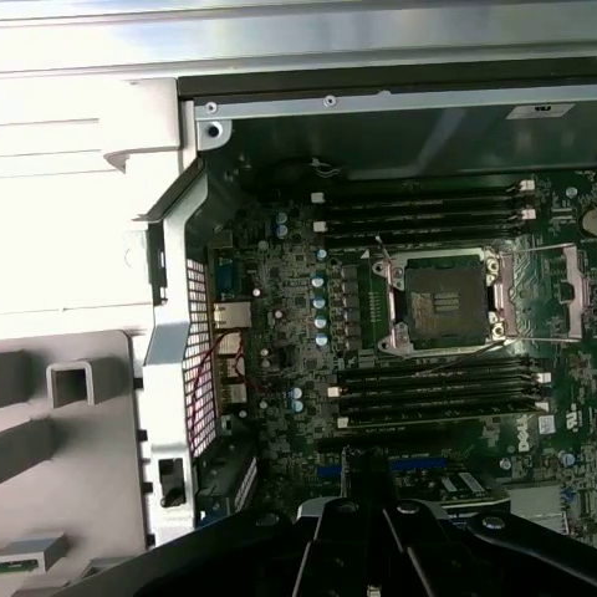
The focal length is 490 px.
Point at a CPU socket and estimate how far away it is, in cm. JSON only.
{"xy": [443, 292], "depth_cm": 35.5}
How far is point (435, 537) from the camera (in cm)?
10.0
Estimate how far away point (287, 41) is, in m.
0.370
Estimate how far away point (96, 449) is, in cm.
36.4
